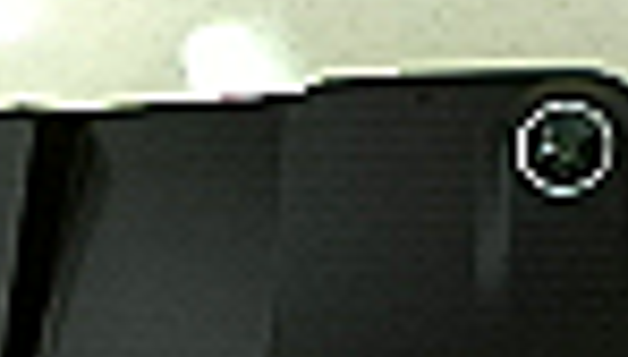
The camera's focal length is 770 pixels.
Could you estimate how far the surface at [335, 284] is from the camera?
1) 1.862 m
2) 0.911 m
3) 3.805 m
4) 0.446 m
4)
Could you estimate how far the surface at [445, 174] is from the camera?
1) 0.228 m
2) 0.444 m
2)
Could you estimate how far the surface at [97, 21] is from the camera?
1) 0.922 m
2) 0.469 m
1)
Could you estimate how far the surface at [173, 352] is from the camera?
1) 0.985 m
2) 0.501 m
2)
